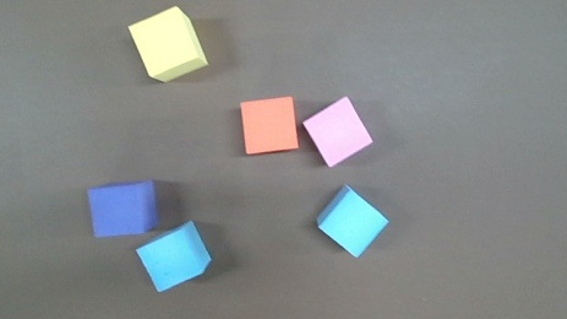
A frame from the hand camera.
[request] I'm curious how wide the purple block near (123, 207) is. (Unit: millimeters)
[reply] ~74mm
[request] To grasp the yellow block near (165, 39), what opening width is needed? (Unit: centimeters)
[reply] ~6.7cm
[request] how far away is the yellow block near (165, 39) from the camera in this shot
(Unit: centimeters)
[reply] ~53.4cm
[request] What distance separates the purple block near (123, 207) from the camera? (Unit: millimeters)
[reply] ~562mm
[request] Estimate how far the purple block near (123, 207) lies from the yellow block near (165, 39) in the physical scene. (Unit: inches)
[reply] ~7.9in
